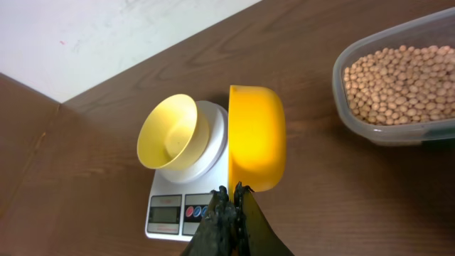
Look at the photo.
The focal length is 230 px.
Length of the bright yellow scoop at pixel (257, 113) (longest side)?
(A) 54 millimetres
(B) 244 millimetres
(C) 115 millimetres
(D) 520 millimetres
A
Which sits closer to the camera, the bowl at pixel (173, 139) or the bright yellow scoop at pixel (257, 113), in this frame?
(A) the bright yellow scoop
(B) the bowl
A
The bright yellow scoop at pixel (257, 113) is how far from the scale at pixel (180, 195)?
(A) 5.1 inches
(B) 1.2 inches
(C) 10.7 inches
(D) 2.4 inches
C
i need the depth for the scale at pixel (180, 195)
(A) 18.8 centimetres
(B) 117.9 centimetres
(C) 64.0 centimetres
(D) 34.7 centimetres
D
